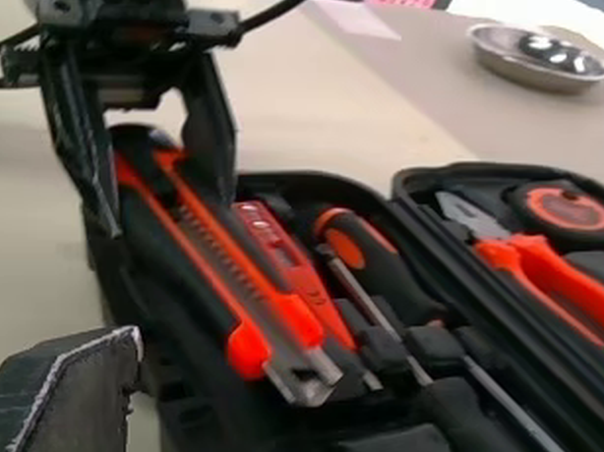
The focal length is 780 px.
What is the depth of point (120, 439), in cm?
9.6
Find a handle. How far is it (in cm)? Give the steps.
Location: (359, 244)
Edges: (361, 284), (397, 250)
Size in pixels = √((397 - 361)² + (284 - 250)²) = 50 px
Actual size ≈ 2.1 cm
Distance = focal length × actual size / size in pixels = 780 × 2.1 / 50 = 32.8 cm
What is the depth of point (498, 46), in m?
0.751
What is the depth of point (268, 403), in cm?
24.1
